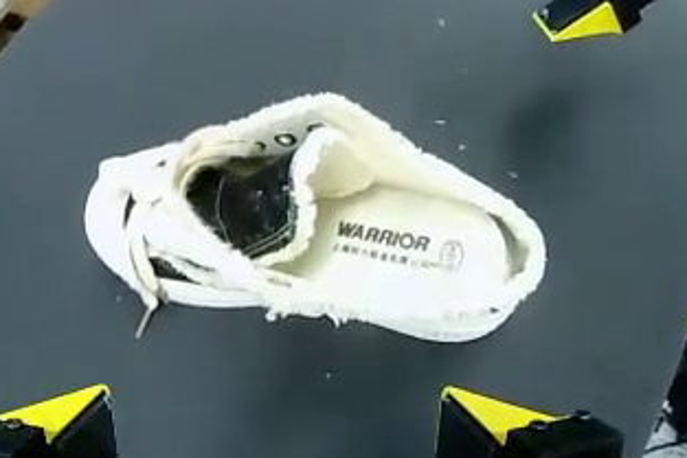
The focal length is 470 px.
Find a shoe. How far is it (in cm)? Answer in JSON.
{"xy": [301, 209], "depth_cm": 17.4}
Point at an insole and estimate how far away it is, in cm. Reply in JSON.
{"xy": [389, 242], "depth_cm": 24.7}
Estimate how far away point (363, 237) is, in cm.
25.3
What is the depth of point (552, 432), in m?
0.07
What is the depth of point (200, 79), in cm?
34.9
